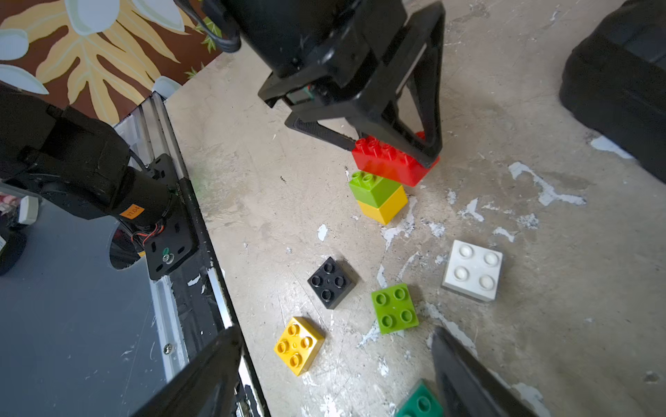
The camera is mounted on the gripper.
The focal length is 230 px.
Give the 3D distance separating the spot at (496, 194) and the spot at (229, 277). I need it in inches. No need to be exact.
About 12 in.
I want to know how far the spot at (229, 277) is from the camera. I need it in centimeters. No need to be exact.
Maybe 28 cm.
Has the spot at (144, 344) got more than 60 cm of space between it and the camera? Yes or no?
no
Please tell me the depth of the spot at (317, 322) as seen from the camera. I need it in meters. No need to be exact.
Maybe 0.23 m.
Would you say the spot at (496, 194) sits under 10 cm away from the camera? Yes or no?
no
